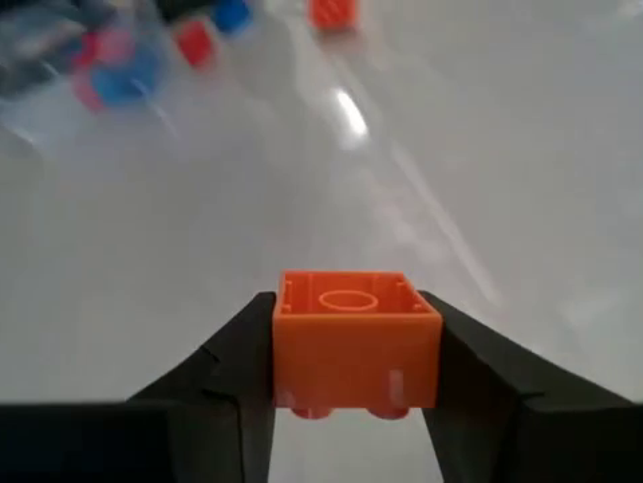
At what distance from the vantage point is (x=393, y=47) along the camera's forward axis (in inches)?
14.85

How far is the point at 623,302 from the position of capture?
0.219 metres

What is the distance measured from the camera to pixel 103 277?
0.327m

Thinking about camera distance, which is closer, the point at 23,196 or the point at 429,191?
the point at 429,191

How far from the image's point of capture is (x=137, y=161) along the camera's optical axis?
0.396 meters

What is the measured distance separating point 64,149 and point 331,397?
18.56 inches

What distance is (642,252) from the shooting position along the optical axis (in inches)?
9.03

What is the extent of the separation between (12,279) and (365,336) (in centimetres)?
38.7

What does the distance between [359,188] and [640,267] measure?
16.2 centimetres

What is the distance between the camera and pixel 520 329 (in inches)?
8.85

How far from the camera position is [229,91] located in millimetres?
413

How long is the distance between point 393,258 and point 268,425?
188mm

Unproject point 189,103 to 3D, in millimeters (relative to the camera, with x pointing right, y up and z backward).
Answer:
(-131, 136, -422)

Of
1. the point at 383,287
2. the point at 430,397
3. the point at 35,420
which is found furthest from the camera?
the point at 383,287

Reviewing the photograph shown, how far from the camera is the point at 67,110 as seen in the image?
0.443m

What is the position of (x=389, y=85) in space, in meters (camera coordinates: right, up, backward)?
(0.053, 0.125, -0.352)

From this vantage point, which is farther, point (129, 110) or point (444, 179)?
point (129, 110)

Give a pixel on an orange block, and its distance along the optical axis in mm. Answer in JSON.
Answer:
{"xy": [356, 341], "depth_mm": 85}
